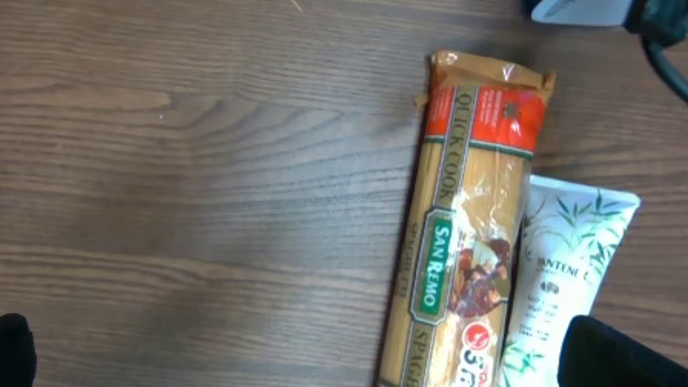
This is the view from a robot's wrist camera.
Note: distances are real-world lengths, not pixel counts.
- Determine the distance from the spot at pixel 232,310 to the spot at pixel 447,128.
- They're about 210 mm apart.
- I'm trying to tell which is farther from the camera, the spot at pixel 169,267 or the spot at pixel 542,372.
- The spot at pixel 169,267 is the farther one.
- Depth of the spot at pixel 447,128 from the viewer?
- 377 mm.
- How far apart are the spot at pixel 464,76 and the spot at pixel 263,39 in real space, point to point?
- Around 158 mm, point to point.
